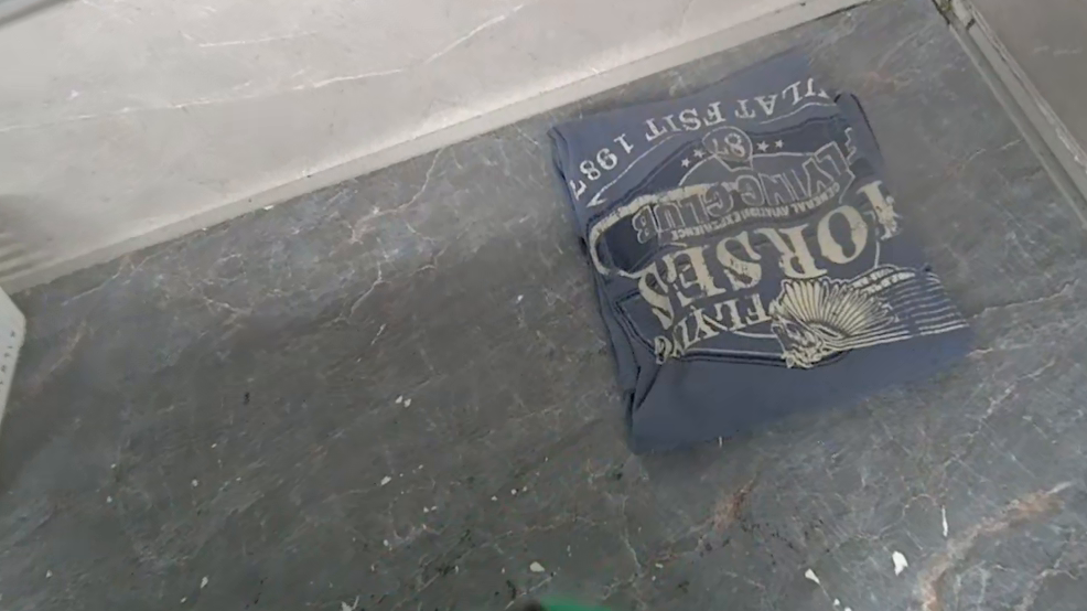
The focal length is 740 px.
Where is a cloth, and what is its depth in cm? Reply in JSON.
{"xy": [776, 303], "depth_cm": 46.6}
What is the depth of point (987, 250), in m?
0.49
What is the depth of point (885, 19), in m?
0.61
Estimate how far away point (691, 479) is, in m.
0.46
